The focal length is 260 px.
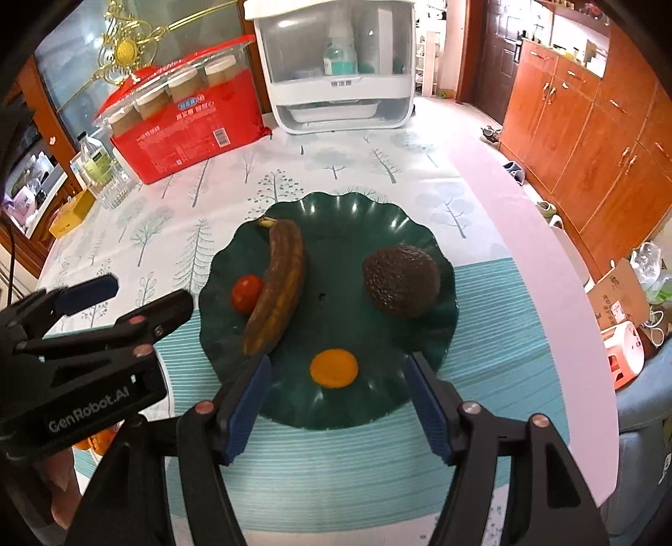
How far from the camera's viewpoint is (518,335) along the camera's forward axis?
209 mm

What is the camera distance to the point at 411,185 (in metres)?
0.32

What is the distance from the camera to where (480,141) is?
1658 millimetres

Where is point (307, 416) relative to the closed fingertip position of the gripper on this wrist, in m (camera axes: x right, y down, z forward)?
(-0.023, 0.058, 0.045)

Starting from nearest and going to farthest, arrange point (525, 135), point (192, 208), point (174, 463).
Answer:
1. point (174, 463)
2. point (192, 208)
3. point (525, 135)

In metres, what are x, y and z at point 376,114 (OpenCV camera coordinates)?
(0.072, -0.315, 0.381)

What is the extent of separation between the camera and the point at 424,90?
2183 millimetres

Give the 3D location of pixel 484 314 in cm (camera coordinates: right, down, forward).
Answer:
(14.6, 2.6, 22.4)

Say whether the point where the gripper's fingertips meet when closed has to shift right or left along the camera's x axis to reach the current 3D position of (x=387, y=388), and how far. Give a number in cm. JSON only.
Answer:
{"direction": "right", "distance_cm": 3.7}

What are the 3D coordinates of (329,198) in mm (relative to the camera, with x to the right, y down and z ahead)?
(-8, -103, 279)

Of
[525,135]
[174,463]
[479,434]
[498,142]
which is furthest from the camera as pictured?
[498,142]

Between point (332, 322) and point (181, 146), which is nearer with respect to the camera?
point (332, 322)

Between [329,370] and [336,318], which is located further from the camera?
[336,318]

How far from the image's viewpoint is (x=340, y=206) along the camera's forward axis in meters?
0.28

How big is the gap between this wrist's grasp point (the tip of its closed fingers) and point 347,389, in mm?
74

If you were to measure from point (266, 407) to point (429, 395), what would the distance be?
137mm

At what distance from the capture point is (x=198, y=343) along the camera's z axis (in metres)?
0.23

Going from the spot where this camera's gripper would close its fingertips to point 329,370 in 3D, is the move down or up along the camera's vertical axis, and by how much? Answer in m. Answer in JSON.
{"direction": "down", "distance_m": 0.024}

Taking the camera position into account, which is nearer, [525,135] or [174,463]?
[174,463]

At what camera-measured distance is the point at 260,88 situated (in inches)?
15.37

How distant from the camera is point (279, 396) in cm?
18.6

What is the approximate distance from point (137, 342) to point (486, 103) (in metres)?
3.22

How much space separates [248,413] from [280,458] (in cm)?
13.3

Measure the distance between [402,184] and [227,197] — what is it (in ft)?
0.83

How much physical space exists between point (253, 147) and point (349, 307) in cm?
36.9

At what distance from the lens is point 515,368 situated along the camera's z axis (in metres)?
0.19

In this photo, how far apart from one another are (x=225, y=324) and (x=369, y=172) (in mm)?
272
